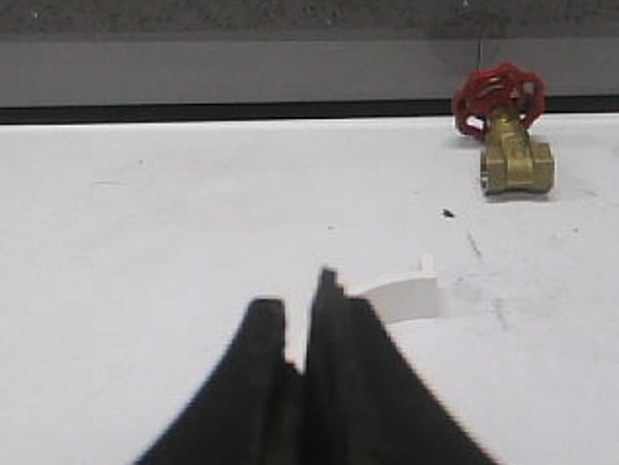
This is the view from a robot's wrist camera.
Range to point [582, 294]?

0.421 m

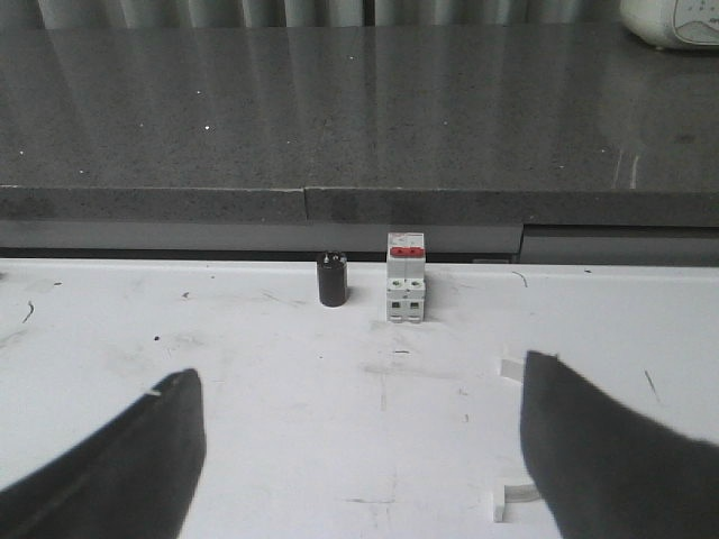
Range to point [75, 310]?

0.564 m

